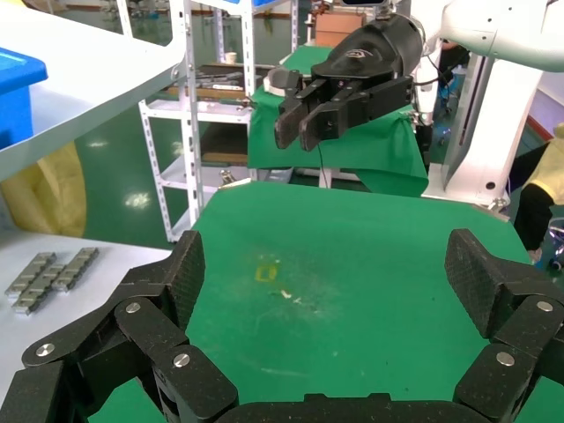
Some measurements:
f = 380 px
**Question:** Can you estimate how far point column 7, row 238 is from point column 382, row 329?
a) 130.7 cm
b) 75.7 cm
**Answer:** b) 75.7 cm

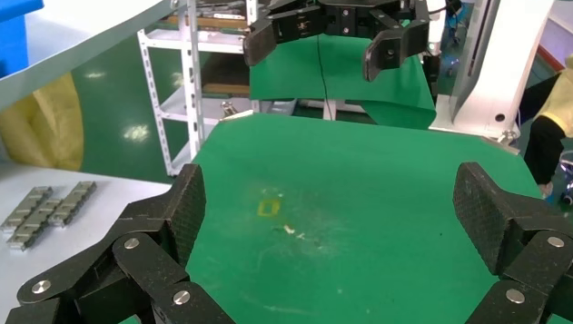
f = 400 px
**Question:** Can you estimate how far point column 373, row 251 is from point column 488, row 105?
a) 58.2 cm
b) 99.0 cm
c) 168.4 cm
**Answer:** c) 168.4 cm

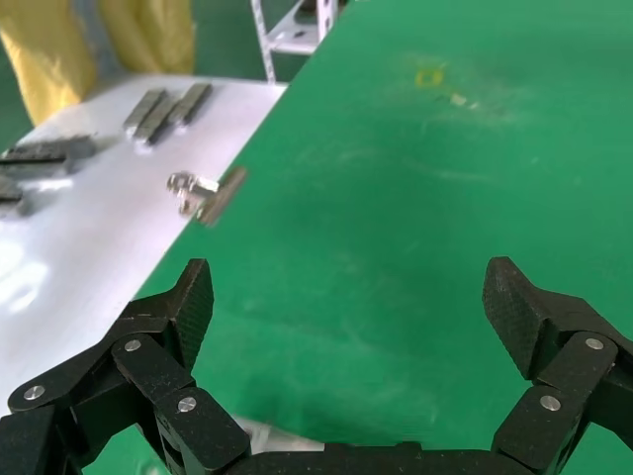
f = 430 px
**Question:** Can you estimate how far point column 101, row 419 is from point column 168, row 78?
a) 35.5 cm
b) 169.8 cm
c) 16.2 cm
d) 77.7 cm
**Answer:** d) 77.7 cm

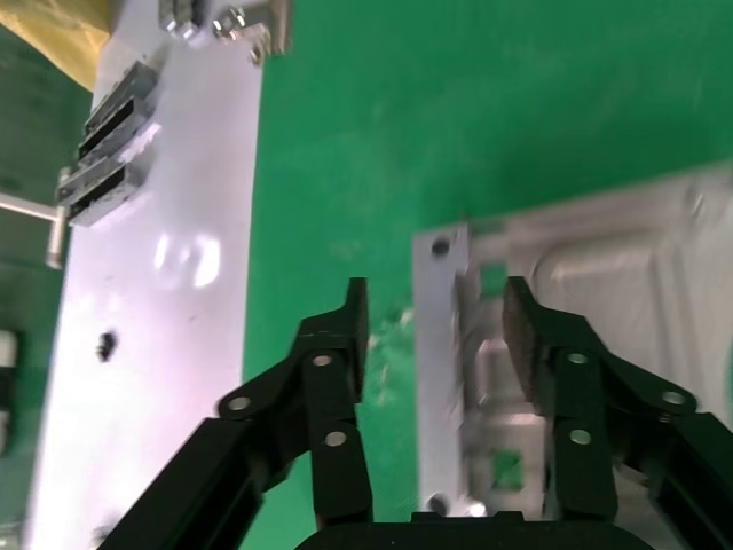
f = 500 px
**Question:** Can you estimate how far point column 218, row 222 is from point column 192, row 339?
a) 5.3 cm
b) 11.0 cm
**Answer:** b) 11.0 cm

